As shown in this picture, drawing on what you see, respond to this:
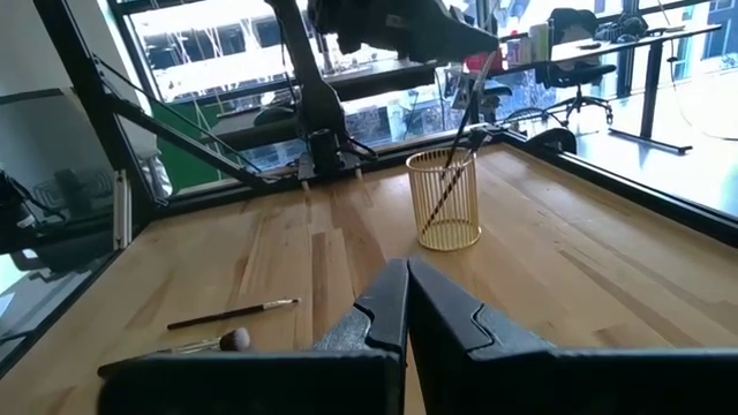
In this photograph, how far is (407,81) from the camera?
45.95 inches

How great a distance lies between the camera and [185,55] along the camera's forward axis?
284.7 centimetres

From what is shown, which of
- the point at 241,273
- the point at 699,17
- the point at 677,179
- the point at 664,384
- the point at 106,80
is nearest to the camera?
the point at 664,384

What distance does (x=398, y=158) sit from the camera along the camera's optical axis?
30.07 inches

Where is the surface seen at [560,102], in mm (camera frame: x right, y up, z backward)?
(1741, 996, -3473)

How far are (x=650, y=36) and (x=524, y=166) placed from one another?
9.025ft

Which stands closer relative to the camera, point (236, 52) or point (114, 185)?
point (114, 185)

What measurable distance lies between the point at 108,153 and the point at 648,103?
11.557 feet

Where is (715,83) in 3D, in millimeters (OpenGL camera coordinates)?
(3339, 1228, -3642)

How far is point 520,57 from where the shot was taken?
7.922 ft

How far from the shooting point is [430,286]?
85 millimetres

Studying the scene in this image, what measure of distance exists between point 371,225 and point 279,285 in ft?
0.524

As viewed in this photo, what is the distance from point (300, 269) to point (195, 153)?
1.249 feet

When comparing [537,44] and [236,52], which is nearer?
[537,44]

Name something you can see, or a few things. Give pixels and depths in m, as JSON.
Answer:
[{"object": "brush", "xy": [452, 178], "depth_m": 0.404}]

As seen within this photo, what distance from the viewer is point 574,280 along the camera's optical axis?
0.352 m

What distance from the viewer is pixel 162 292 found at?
1.525 ft

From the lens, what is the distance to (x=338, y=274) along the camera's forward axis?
1.421ft
